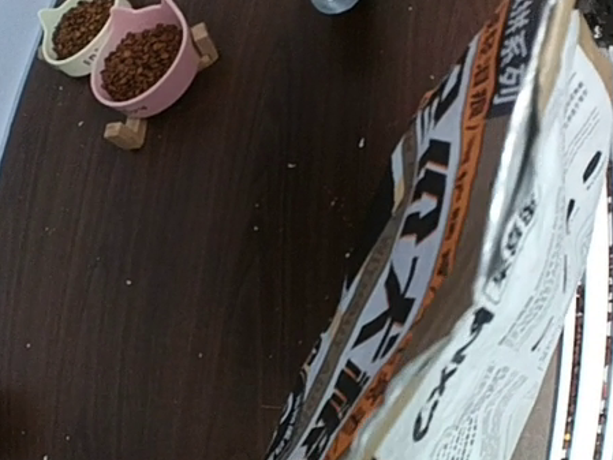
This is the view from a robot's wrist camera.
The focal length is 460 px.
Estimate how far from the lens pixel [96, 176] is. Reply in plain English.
I'd say 49.7 cm.
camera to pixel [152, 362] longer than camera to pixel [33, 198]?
no
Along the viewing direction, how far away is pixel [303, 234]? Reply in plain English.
It's 40.9 cm away.
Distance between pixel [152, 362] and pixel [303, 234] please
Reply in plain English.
Around 19.8 cm, point to point.
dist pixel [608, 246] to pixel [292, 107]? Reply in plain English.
Best guess: 32.0 cm.
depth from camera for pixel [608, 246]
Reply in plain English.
33.1 cm from the camera.
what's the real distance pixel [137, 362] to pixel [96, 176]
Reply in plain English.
Around 21.8 cm.
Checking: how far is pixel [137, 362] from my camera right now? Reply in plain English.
43.1 cm or so.
